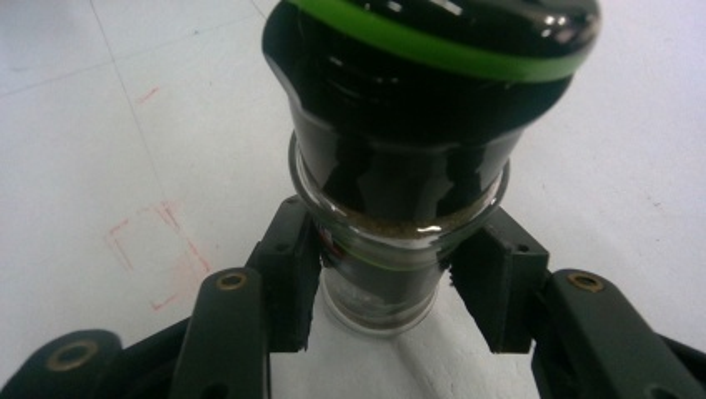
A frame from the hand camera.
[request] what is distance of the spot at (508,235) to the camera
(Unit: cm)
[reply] 7.7cm
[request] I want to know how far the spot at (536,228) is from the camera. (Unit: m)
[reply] 0.147m
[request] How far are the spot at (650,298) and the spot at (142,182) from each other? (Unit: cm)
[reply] 21.1cm
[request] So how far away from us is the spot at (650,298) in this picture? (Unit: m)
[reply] 0.132m
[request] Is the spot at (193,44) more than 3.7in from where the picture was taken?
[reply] yes
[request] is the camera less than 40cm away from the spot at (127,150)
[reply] yes
